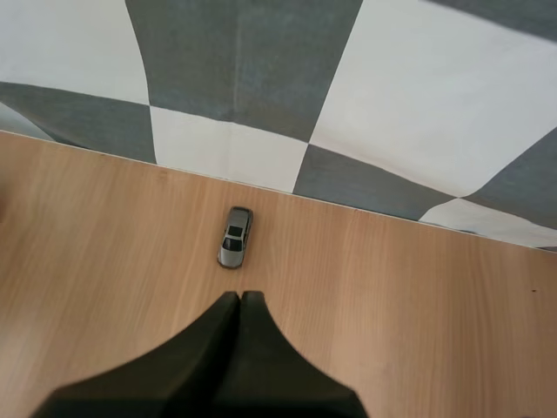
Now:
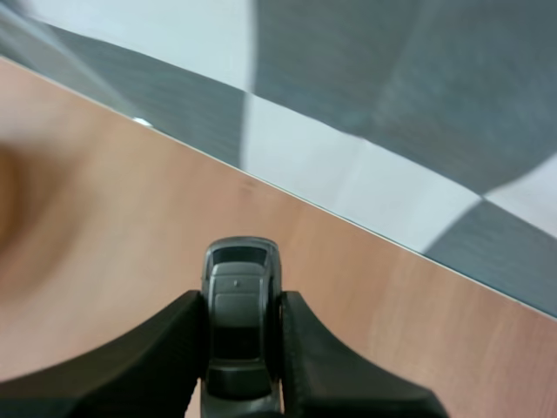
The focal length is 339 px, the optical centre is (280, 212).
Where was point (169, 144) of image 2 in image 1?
[91, 156]
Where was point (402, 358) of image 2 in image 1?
[294, 262]
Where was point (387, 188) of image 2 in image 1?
[256, 152]
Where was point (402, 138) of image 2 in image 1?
[252, 117]
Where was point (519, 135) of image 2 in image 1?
[304, 102]
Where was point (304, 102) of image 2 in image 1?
[187, 105]
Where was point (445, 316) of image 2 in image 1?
[316, 229]
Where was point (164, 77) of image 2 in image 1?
[81, 104]
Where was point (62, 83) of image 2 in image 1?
out of view
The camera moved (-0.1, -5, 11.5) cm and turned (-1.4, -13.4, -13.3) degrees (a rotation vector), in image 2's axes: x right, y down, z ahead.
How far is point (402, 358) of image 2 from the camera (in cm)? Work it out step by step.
Match in image 1: (294, 262)
Lens distortion: small
Without the rotation = (294, 262) rotated by (1.4, 13.4, 13.3) degrees = (363, 266)
Disparity in y = 266 - 358 = -92 px
Pixels from centre = 266 - 212 = 54 px
Depth = (focal length · move down - pixels from centre · move ahead) / disparity = (339 · (-5) - 54 · 11.5) / (-92) = (-1695 - 621) / (-92) = -2316 / (-92) = 25.2 cm
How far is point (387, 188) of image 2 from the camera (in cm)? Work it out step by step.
Match in image 1: (256, 152)
Lens distortion: small
Without the rotation = (256, 152) rotated by (1.4, 13.4, 13.3) degrees = (351, 148)
Disparity in y = 148 - 188 = -40 px
Pixels from centre = 148 - 212 = -64 px
Depth = (focal length · move down - pixels from centre · move ahead) / disparity = (339 · (-5) - (-64) · 11.5) / (-40) = (-1695 - (-736)) / (-40) = -959 / (-40) = 24.0 cm
